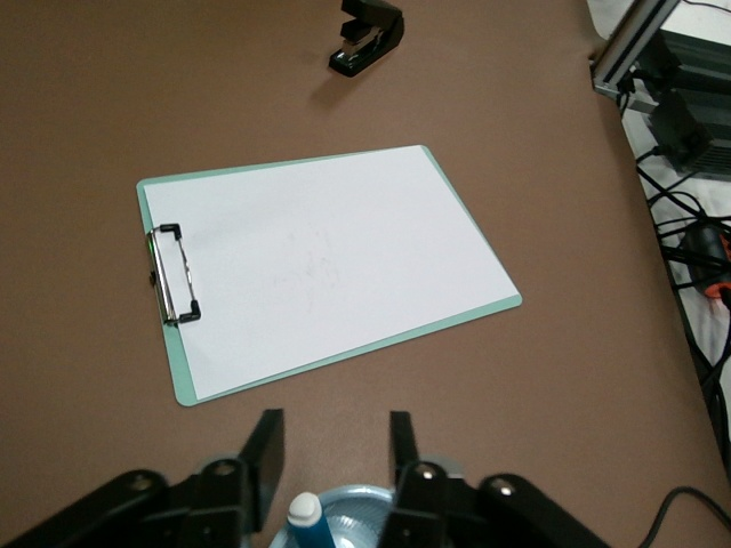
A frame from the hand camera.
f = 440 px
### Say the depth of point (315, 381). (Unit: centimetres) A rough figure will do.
It's 34 centimetres away.

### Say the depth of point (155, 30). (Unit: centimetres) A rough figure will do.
It's 54 centimetres away.

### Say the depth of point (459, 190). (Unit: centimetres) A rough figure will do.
It's 49 centimetres away.

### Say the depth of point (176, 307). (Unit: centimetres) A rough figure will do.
It's 34 centimetres away.

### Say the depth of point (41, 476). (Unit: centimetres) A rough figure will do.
It's 27 centimetres away.

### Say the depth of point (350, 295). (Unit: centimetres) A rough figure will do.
It's 38 centimetres away.

